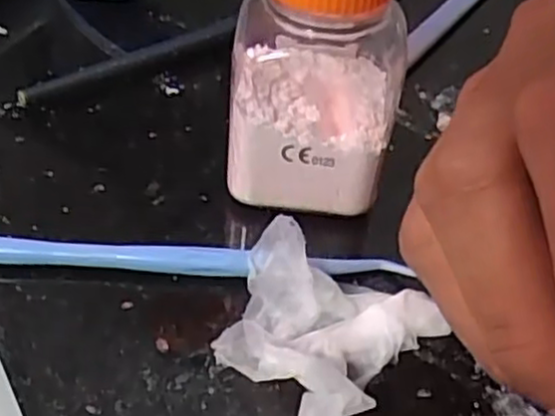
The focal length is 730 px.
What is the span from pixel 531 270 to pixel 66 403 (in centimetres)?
9.7

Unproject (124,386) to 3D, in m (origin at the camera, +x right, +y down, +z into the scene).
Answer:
(-0.034, 0.039, 0.155)

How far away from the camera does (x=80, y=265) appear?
0.177 meters

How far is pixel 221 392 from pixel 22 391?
0.043 m

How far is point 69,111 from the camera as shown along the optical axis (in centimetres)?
22.8

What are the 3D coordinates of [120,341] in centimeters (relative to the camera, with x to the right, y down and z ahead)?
(-3.6, 3.1, 16.4)

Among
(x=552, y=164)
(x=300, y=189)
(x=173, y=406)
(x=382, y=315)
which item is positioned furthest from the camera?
(x=300, y=189)

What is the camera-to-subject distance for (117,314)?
16.9cm

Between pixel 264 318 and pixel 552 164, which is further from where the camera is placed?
pixel 264 318

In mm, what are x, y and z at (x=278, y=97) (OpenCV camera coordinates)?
(0, -30, 201)

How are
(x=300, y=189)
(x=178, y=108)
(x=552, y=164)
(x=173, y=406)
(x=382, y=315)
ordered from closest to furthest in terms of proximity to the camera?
(x=552, y=164), (x=173, y=406), (x=382, y=315), (x=300, y=189), (x=178, y=108)

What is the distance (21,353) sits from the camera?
0.158 metres

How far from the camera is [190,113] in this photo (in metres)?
0.234

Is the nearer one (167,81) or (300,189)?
(300,189)

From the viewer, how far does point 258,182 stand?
192 mm

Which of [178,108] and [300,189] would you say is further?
[178,108]

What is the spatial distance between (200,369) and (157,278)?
0.096 feet

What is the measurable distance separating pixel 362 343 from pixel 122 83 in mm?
122

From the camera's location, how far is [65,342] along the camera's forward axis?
0.162 metres

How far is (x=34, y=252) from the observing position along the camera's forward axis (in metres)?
0.177

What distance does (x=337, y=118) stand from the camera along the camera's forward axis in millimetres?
209

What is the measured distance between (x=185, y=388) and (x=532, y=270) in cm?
7.8
